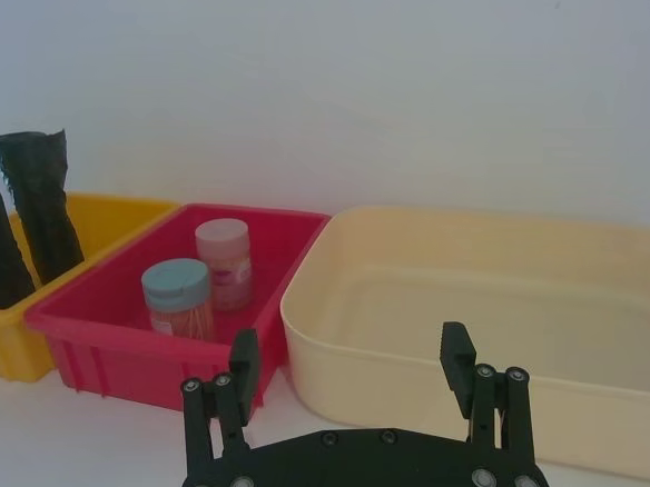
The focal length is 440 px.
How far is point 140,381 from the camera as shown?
316 mm

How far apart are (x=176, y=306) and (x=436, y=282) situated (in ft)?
0.950

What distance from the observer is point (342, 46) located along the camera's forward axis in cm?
46.3

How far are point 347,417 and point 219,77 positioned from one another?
0.401 meters

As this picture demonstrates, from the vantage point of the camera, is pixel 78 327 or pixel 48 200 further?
pixel 48 200

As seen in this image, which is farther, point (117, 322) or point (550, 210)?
point (550, 210)

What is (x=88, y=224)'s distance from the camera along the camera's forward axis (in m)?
0.553

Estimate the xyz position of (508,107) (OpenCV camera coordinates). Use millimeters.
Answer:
(190, -142, 450)

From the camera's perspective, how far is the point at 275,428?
31.0cm

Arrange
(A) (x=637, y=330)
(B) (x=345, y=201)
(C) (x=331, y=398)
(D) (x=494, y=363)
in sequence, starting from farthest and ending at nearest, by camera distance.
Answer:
(B) (x=345, y=201) > (A) (x=637, y=330) > (D) (x=494, y=363) > (C) (x=331, y=398)

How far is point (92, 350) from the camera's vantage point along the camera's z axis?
1.009 ft

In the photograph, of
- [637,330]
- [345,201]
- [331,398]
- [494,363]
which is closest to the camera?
[331,398]

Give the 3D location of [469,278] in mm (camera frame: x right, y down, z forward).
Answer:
(164, 40, 497)

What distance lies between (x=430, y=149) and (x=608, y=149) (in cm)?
18.0

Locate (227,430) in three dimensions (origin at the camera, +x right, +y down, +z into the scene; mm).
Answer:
(-29, 55, 129)

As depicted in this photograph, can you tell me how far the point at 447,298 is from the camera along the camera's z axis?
0.463 meters

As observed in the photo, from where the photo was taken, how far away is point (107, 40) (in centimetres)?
52.4

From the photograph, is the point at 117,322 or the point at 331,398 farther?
the point at 117,322

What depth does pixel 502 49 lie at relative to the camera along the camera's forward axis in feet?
1.407

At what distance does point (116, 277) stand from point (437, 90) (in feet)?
1.209

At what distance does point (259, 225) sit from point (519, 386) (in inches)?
15.29

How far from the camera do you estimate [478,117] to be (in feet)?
1.514

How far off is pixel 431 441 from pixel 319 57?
0.444m
